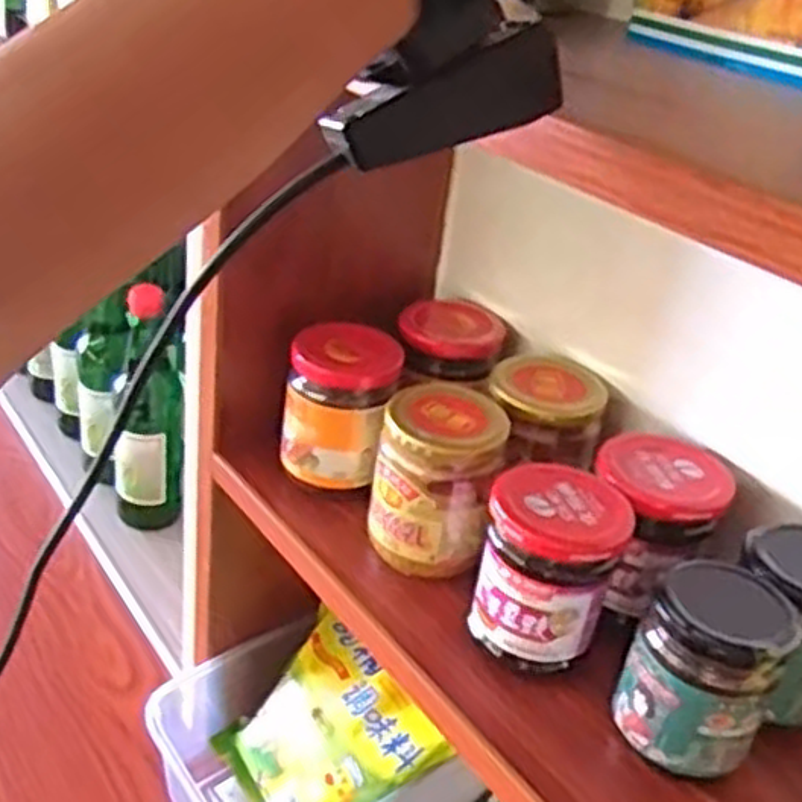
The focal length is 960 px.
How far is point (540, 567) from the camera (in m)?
0.450
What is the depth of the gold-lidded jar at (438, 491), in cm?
53.5
